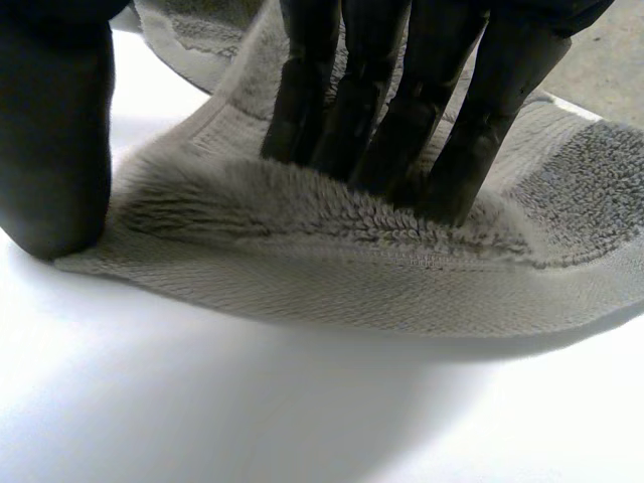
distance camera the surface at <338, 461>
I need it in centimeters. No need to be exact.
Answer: 10 centimetres.
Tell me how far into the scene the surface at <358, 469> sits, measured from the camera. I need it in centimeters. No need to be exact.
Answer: 10 centimetres.
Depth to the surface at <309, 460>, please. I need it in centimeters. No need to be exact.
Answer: 10 centimetres.
